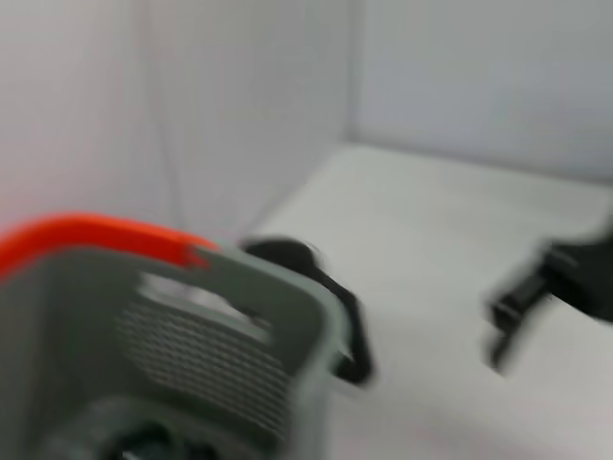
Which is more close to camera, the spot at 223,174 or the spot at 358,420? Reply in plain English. In the depth comparison of the spot at 223,174 and the spot at 358,420, the closer one is the spot at 358,420.
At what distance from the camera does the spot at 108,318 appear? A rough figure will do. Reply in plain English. From where the picture was taken, the spot at 108,318 is about 45 cm away.
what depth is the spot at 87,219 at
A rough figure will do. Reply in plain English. The camera sees the spot at 87,219 at a depth of 41 cm.
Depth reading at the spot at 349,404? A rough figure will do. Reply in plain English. The spot at 349,404 has a depth from the camera of 49 cm.
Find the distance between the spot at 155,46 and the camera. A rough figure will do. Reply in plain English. By my estimate, the spot at 155,46 is 49 cm from the camera.
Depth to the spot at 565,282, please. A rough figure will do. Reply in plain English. The spot at 565,282 appears at a camera distance of 37 cm.
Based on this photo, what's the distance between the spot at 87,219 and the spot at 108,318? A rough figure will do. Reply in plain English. The spot at 87,219 and the spot at 108,318 sit about 9 cm from each other.
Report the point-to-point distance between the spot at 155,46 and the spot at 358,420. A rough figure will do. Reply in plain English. The real-world distance between the spot at 155,46 and the spot at 358,420 is approximately 35 cm.
